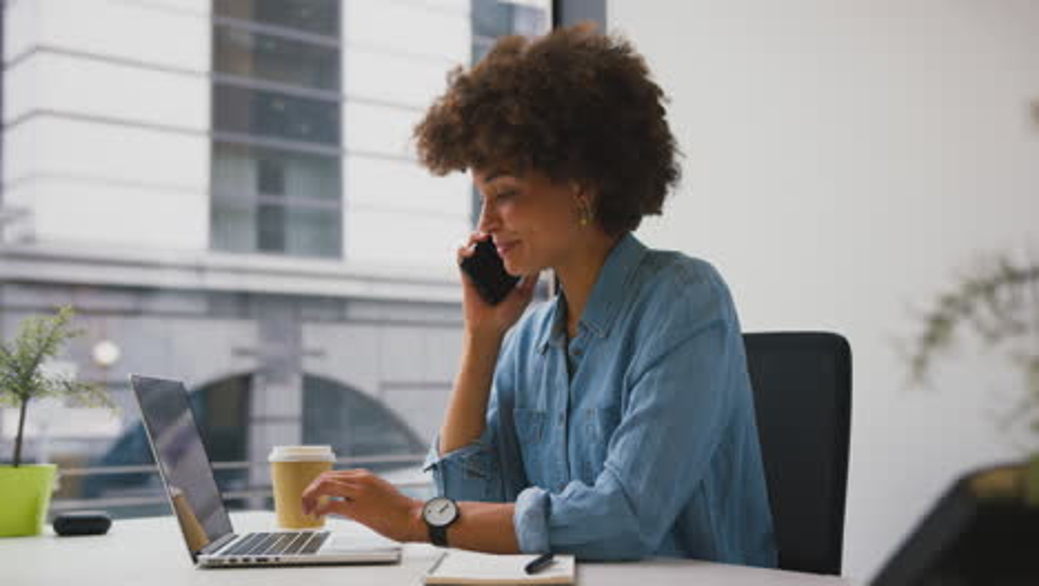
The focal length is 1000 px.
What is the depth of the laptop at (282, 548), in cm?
120.2
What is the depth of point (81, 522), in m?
1.483
